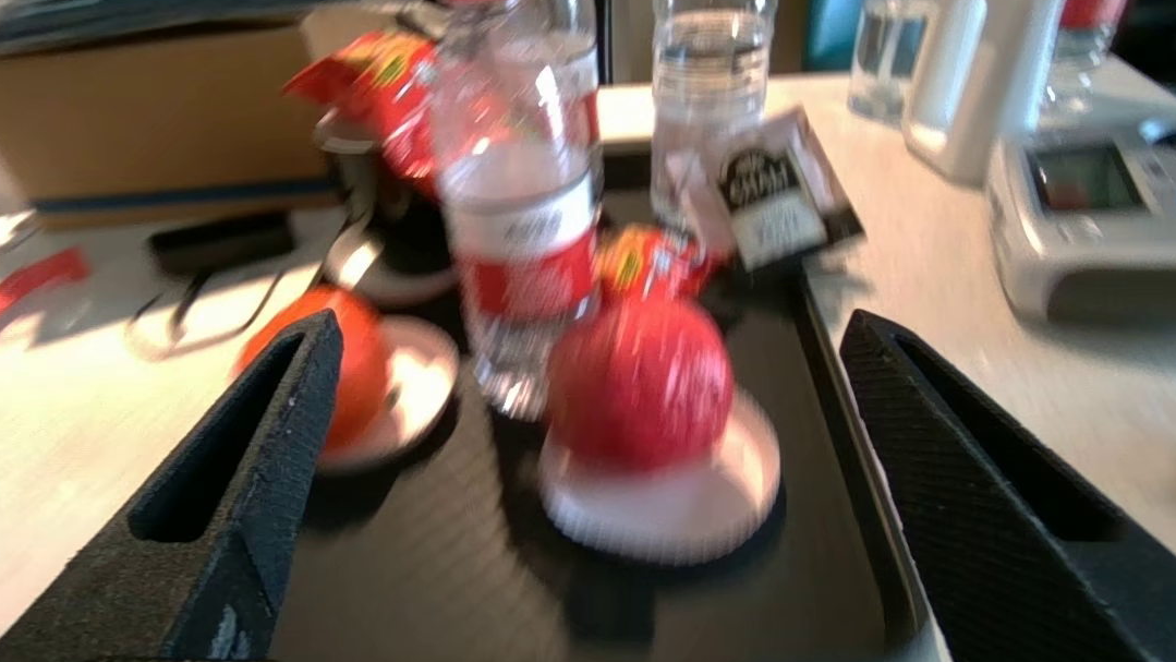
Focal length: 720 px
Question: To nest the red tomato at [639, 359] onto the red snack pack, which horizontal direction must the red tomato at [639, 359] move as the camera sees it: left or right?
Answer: Left.

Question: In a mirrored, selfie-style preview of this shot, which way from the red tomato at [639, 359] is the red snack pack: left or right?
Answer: Right.

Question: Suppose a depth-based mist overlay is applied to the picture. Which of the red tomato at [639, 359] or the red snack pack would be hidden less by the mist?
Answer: The red tomato.

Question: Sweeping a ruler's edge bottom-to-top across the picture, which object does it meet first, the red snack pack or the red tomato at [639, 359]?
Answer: The red tomato.

